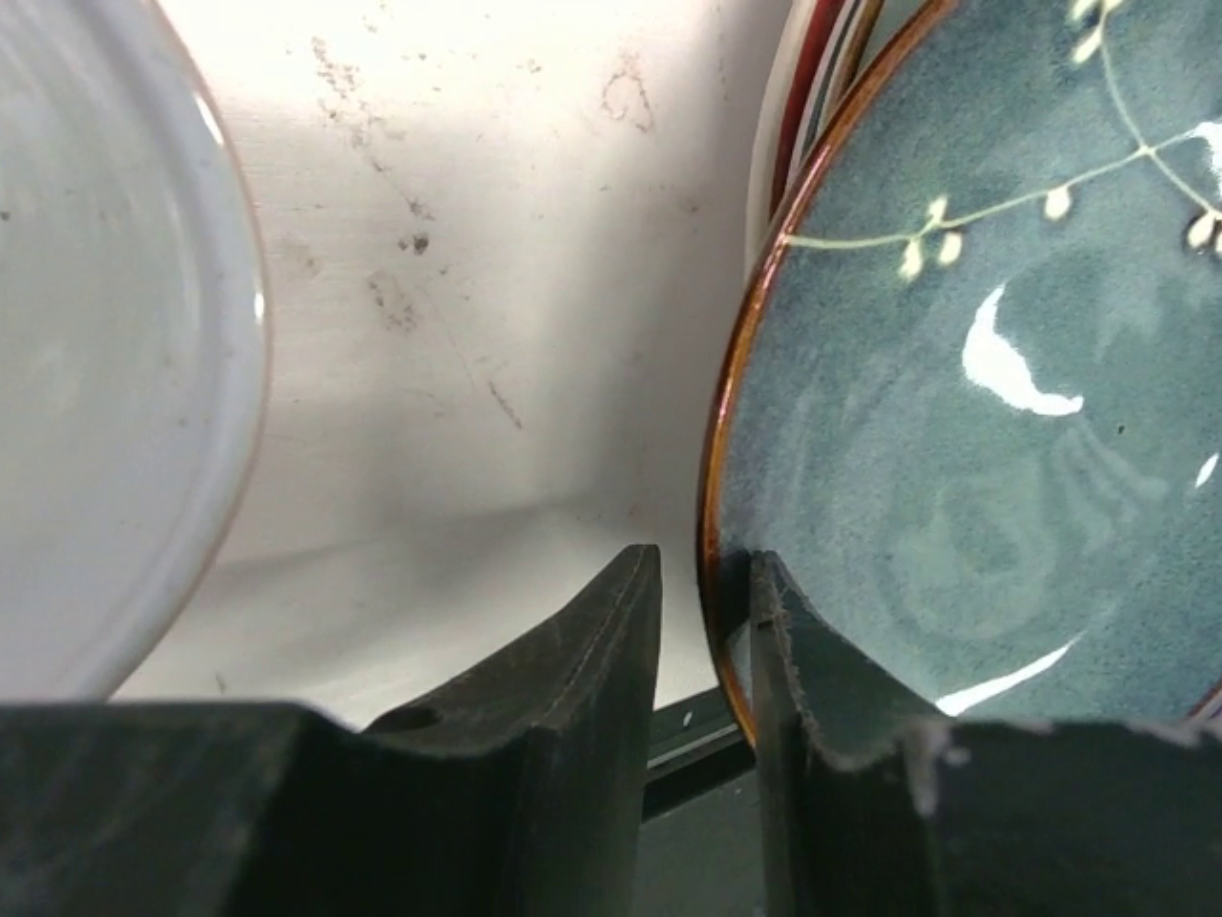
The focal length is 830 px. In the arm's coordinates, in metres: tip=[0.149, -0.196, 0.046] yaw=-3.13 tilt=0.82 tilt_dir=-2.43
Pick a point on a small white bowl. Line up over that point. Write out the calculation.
Small white bowl: pixel (96, 329)
Where the gripper would land: (702, 562)
Offset right in the image ~ -0.076 m
Offset up in the image ~ 0.046 m
Image right, in the arm's axes = (cos(yaw), sin(yaw)) = (cos(-3.13), sin(-3.13)) = (-1.000, -0.012)
Image up, in the arm's axes = (-sin(yaw), cos(yaw)) = (0.012, -1.000)
Move = offset right * image right + offset up * image up = -0.076 * (-1.000, -0.012) + 0.046 * (0.012, -1.000) = (0.077, -0.045) m
Goal = tip + move = (0.149, -0.196) + (0.077, -0.045) = (0.226, -0.241) m
Distance to move = sqrt(0.077**2 + (-0.045)**2) = 0.089 m
Lined up already (within 0.02 m)? 0.089 >= 0.02, so no
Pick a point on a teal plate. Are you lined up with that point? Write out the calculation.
Teal plate: pixel (1108, 214)
Where the gripper would land: (702, 562)
Offset right in the image ~ 0.105 m
Offset up in the image ~ 0.055 m
Image right, in the arm's axes = (cos(yaw), sin(yaw)) = (cos(-3.13), sin(-3.13)) = (-1.000, -0.012)
Image up, in the arm's axes = (-sin(yaw), cos(yaw)) = (0.012, -1.000)
Move = offset right * image right + offset up * image up = 0.105 * (-1.000, -0.012) + 0.055 * (0.012, -1.000) = (-0.104, -0.056) m
Goal = tip + move = (0.149, -0.196) + (-0.104, -0.056) = (0.045, -0.252) m
Distance to move = sqrt((-0.104)**2 + (-0.056)**2) = 0.118 m
Lined up (within 0.02 m)? 0.118 >= 0.02, so no
